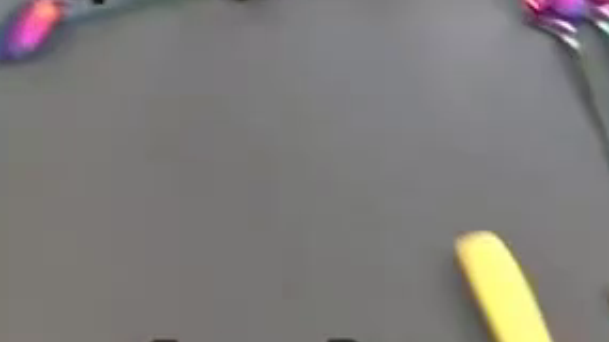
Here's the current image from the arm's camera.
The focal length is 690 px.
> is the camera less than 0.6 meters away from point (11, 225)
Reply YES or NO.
YES
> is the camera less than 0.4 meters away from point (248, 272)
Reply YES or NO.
YES
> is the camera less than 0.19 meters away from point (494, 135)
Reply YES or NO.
NO
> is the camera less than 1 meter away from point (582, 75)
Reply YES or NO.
YES
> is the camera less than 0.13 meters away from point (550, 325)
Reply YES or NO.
NO
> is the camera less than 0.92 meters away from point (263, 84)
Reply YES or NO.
YES
